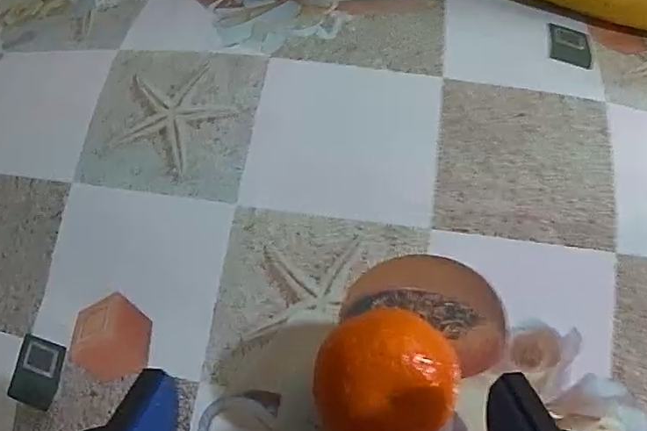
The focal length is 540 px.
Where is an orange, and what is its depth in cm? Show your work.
Pixel: (384, 369)
Edge pixels: (313, 380), (457, 380)
Size in the image = 457 − 313 = 144 px
Actual size ≈ 3.8 cm
Depth = focal length × actual size / size in the image = 540 × 3.8 / 144 = 14.2 cm
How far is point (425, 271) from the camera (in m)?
0.173
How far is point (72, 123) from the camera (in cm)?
19.9
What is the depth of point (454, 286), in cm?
17.1
